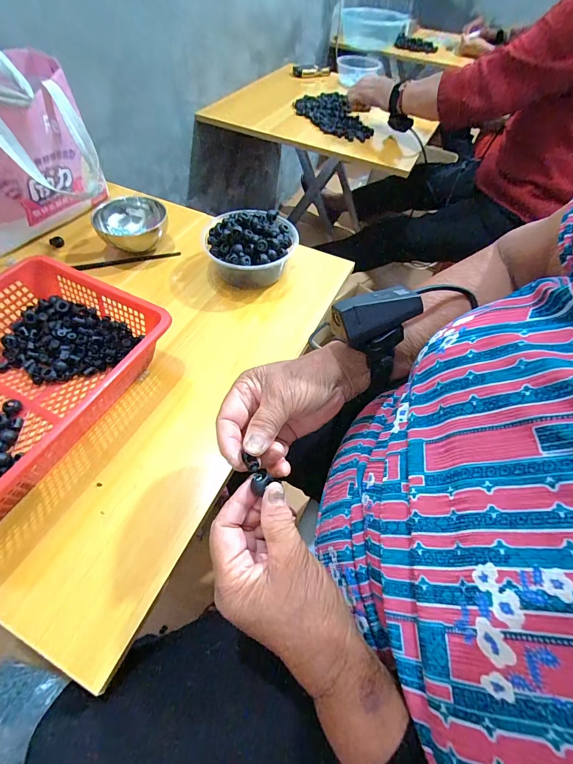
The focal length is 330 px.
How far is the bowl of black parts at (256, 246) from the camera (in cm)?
50.2
